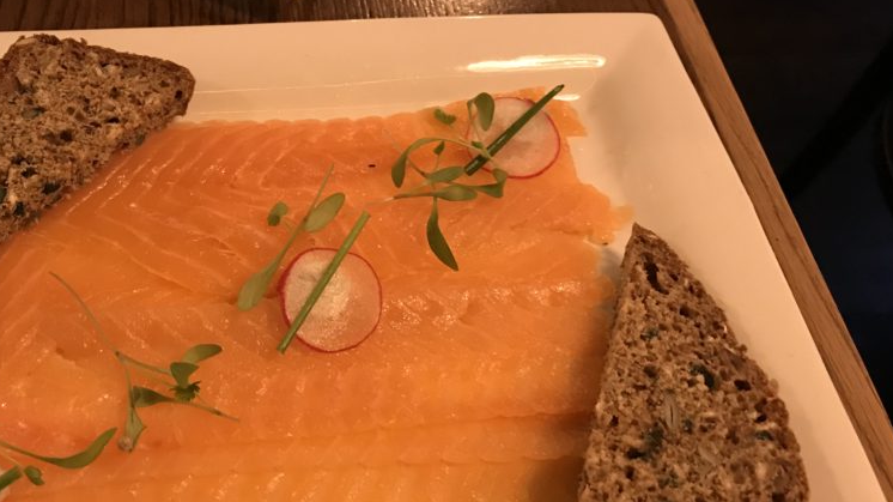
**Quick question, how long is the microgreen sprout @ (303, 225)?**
48 mm

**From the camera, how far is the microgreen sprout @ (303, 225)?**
296 mm

